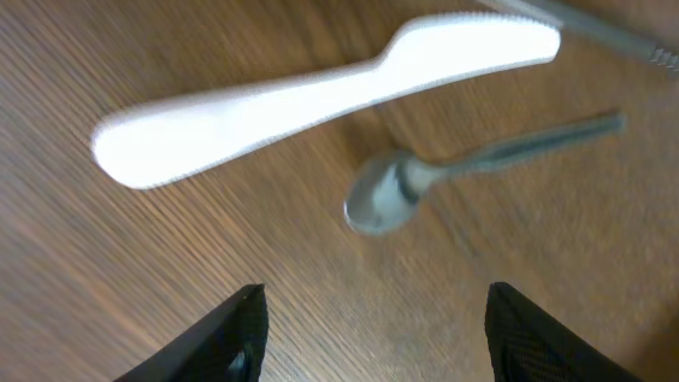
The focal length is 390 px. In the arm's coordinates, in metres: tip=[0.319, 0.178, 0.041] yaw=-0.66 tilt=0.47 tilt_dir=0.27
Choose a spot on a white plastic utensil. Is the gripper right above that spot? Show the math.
White plastic utensil: pixel (173, 136)
Where the gripper would land: (333, 242)
Error right in the picture ≈ -0.053 m
Error up in the picture ≈ 0.040 m
Picture right, in the arm's axes = (cos(yaw), sin(yaw)) = (cos(-0.66), sin(-0.66)) = (0.790, -0.613)
Picture up, in the arm's axes = (-sin(yaw), cos(yaw)) = (0.613, 0.790)
Move = error right × picture right + error up × picture up = -0.053 × (0.790, -0.613) + 0.040 × (0.613, 0.790) = (-0.017, 0.064) m
Target = tip + move = (0.319, 0.178) + (-0.017, 0.064) = (0.302, 0.242) m
Length of the move = √((-0.017)² + 0.064²) = 0.066 m
Lined up (within 0.02 m)? 0.066 ≥ 0.02, so no
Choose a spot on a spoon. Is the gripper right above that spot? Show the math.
Spoon: pixel (397, 177)
Where the gripper would land: (333, 242)
Error right in the picture ≈ 0.025 m
Error up in the picture ≈ 0.025 m
Picture right, in the arm's axes = (cos(yaw), sin(yaw)) = (cos(-0.66), sin(-0.66)) = (0.790, -0.613)
Picture up, in the arm's axes = (-sin(yaw), cos(yaw)) = (0.613, 0.790)
Move = error right × picture right + error up × picture up = 0.025 × (0.790, -0.613) + 0.025 × (0.613, 0.790) = (0.035, 0.004) m
Target = tip + move = (0.319, 0.178) + (0.035, 0.004) = (0.354, 0.182) m
Length of the move = √(0.035² + 0.004²) = 0.035 m
Lined up (within 0.02 m)? 0.035 ≥ 0.02, so no
